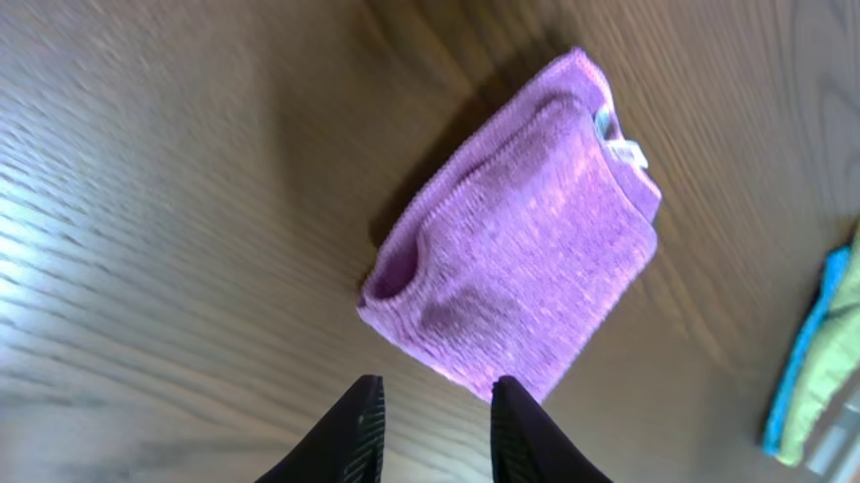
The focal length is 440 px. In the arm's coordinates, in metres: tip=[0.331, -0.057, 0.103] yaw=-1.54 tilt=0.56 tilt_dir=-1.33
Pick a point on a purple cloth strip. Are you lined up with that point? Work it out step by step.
Purple cloth strip: pixel (518, 248)
Going straight down, the gripper lands at: (292, 242)
Gap right in the picture ≈ 0.106 m
Gap up in the picture ≈ -0.015 m
Picture right, in the arm's axes = (cos(yaw), sin(yaw)) = (cos(-1.54), sin(-1.54)) = (0.031, -1.000)
Picture up, in the arm's axes = (-sin(yaw), cos(yaw)) = (1.000, 0.031)
Move = gap right * picture right + gap up * picture up = 0.106 * (0.031, -1.000) + (-0.015) * (1.000, 0.031) = (-0.012, -0.106) m
Target = tip + move = (0.331, -0.057) + (-0.012, -0.106) = (0.319, -0.163) m
Distance to move = sqrt((-0.012)^2 + (-0.106)^2) = 0.107 m
Lined up (within 0.02 m)? 0.107 >= 0.02, so no
